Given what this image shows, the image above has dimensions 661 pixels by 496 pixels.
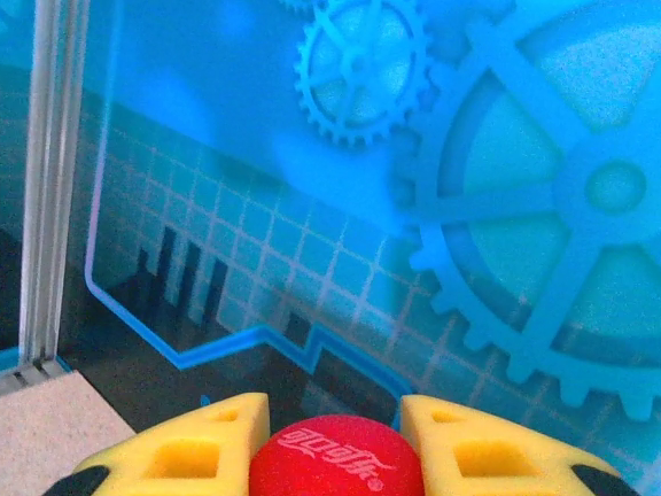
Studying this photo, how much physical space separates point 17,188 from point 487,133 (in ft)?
1.950

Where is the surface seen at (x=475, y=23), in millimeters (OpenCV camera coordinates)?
(99, -153, 304)

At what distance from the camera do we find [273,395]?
1.478 feet

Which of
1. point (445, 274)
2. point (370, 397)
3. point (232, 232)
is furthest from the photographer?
point (232, 232)

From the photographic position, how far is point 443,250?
336 mm

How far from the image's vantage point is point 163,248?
52.0 centimetres

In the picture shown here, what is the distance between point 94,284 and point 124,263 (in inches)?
3.30

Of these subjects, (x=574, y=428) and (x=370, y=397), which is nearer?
(x=574, y=428)

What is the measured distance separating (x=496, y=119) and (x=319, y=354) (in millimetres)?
246

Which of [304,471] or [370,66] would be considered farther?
[370,66]

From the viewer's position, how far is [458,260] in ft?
1.086

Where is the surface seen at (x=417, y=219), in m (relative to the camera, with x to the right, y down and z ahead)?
(0.066, -0.021, 0.345)

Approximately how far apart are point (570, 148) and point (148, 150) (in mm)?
430

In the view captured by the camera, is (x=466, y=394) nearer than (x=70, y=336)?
Yes

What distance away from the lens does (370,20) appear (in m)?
0.346

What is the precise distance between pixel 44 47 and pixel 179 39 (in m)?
0.205

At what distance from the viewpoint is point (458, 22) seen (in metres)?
0.310

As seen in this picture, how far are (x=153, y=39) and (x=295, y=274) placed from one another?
1.000 feet

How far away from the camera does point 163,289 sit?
1.737 feet

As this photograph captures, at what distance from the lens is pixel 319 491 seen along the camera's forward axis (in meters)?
0.065

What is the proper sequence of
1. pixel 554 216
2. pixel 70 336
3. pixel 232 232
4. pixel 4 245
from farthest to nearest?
pixel 70 336 > pixel 4 245 > pixel 232 232 > pixel 554 216

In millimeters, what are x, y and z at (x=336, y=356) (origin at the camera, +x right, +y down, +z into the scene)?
(6, 97, 401)

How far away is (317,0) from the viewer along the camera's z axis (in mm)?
369
